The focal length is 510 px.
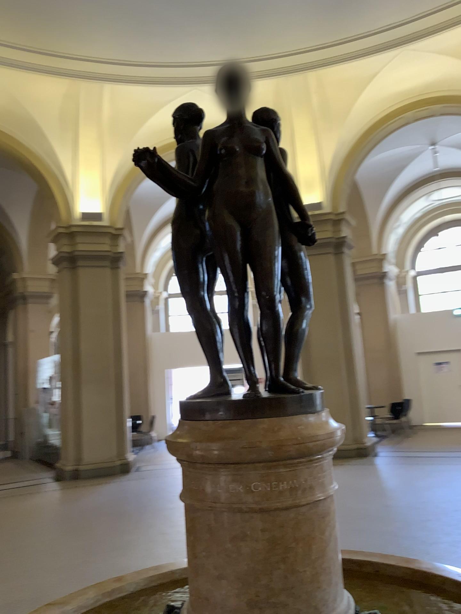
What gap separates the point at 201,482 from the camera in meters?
1.39

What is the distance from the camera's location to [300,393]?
1411 millimetres

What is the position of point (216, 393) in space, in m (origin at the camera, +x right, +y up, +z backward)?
(-0.04, -0.26, -1.50)

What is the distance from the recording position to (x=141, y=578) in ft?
7.21

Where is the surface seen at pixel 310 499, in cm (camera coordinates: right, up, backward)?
(21, -51, -136)

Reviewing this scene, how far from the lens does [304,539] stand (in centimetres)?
133

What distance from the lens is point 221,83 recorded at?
1.47m

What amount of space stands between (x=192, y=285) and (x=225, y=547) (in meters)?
0.75

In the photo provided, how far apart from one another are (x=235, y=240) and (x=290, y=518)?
2.48 feet

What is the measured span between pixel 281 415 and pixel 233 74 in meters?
0.98

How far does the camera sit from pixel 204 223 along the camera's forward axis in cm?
162

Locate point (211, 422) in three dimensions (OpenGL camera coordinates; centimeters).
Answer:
(-5, -31, -138)

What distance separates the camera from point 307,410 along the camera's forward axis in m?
1.40

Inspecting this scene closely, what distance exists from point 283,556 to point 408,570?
1059mm

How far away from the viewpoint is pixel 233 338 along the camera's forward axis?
148cm

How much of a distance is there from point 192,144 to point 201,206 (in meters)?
0.22

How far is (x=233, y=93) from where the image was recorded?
4.85ft
